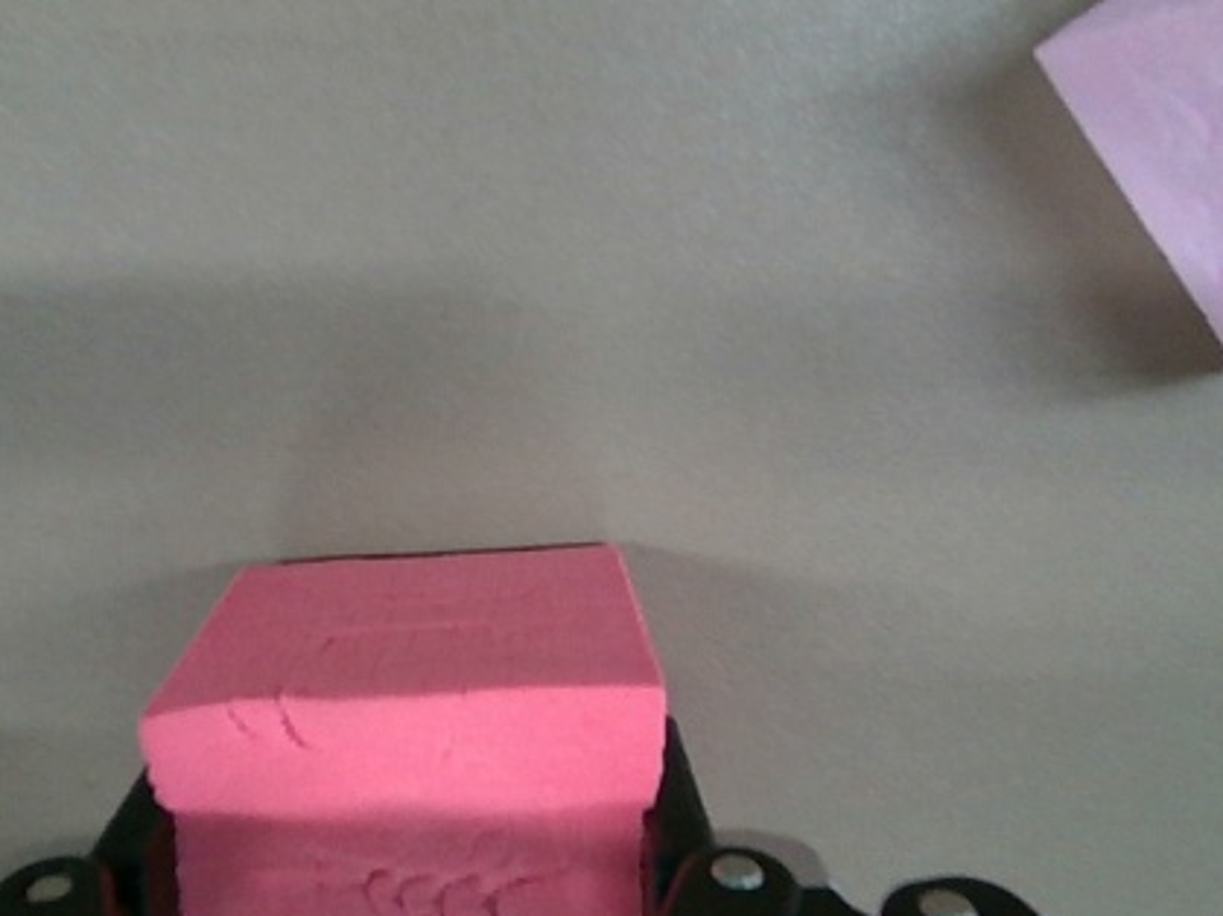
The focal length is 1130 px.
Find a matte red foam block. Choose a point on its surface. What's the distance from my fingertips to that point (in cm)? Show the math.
Where the fingertips would meet: pixel (422, 768), depth ≈ 16.4 cm
Matte red foam block: pixel (404, 748), depth ≈ 12.7 cm
Ahead = object depth - fingertip depth = 12.7 - 16.4 = -3.7 cm
Right of the fingertips ≈ 0.0 cm
Down from the fingertips ≈ -1.6 cm
Total distance = √(ahead² + right² + down²) = √((-3.7)² + 0.0² + (-1.6)²) = 4.0 cm
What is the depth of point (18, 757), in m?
0.196
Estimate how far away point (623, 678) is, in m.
0.129
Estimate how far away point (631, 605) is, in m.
0.155
